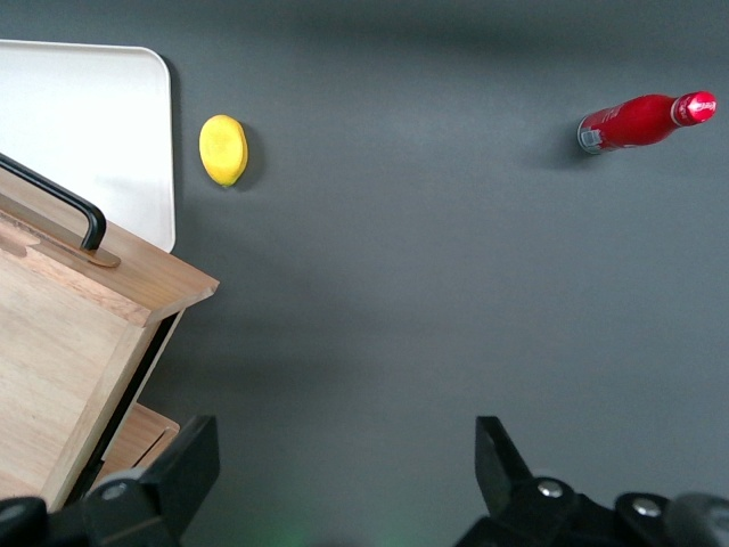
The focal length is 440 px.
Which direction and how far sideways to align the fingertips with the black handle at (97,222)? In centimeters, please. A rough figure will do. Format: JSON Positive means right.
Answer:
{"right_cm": -19}
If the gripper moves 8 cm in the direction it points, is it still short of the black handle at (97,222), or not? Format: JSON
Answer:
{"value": true}
